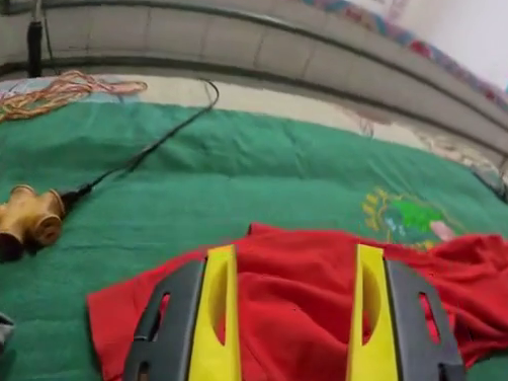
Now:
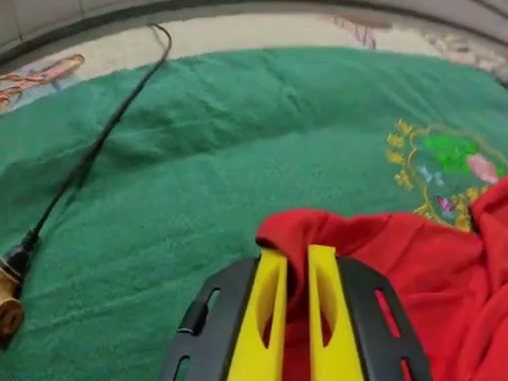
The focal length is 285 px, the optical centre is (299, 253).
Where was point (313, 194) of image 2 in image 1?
[300, 216]
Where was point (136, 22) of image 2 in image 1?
[188, 74]
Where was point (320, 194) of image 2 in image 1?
[305, 218]
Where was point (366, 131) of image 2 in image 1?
[349, 188]
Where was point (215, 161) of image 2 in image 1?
[233, 181]
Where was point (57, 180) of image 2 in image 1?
[114, 160]
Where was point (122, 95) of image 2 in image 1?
[177, 121]
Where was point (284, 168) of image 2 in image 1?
[283, 197]
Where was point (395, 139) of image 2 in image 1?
[371, 197]
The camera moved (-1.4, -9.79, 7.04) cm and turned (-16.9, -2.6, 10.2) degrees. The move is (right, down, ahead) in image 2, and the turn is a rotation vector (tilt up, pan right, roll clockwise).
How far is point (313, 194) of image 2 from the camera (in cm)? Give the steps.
Match in image 1: (300, 216)
Lens distortion: small
Without the rotation = (300, 216) rotated by (16.9, 2.6, -10.2) degrees = (299, 124)
Disparity in y = 124 - 194 = -70 px
Pixels from centre = 124 - 253 = -129 px
Depth = (focal length · move down - pixels from centre · move ahead) / disparity = (285 · (-9.79) - (-129) · 7.04) / (-70) = (-2790.15 - (-908.16)) / (-70) = -1881.99 / (-70) = 26.9 cm
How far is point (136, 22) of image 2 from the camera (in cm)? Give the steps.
Match in image 1: (188, 74)
Lens distortion: too large to triangulate
Depth ≈ 60.6 cm
